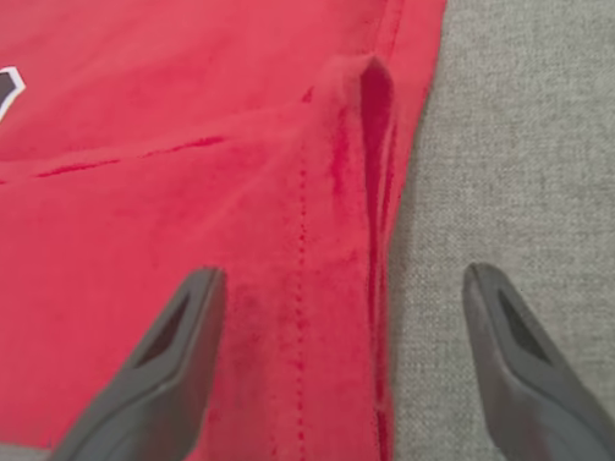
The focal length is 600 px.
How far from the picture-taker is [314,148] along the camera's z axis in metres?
0.127

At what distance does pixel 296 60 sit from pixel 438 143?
0.059 m

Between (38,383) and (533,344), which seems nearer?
(533,344)

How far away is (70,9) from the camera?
0.828 ft

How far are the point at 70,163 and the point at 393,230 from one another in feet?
0.299

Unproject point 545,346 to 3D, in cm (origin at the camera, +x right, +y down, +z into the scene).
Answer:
(3.5, 1.7, 8.4)

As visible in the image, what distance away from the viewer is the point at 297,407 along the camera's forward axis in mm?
112

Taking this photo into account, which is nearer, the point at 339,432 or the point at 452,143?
the point at 339,432

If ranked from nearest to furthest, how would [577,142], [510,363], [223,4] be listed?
1. [510,363]
2. [577,142]
3. [223,4]

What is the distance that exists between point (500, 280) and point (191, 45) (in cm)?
13.8

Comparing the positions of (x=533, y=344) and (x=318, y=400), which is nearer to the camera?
(x=533, y=344)

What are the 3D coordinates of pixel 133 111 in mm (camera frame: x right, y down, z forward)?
(-53, -36, 190)

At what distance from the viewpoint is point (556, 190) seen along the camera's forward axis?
124 millimetres

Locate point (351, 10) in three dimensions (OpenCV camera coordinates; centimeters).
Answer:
(1.3, -6.7, 18.5)

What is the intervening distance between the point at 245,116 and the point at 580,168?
7.9 centimetres

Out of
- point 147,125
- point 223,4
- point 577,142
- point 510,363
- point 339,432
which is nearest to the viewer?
point 510,363

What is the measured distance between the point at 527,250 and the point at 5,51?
21.7 cm

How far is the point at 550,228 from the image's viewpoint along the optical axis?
0.390ft

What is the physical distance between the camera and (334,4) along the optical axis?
0.189m

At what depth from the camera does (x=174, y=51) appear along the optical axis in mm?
199

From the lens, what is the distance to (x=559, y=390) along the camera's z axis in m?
0.075

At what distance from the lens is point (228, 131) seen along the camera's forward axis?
14.8 centimetres

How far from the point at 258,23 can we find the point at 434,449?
0.147m
